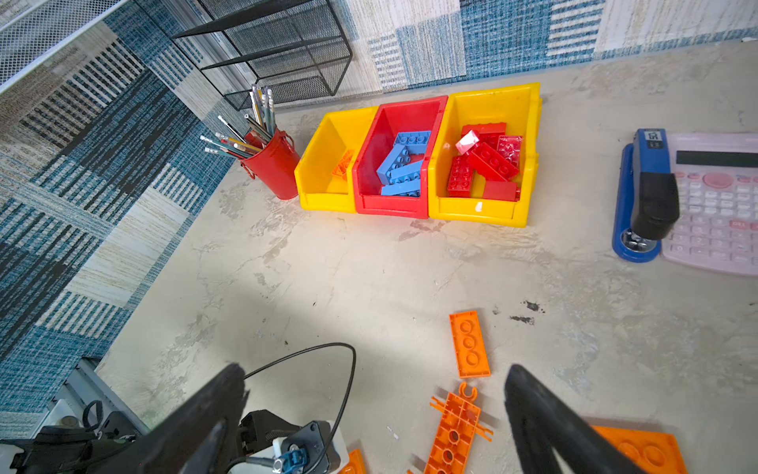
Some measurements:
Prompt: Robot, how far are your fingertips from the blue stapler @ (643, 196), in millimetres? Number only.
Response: 318

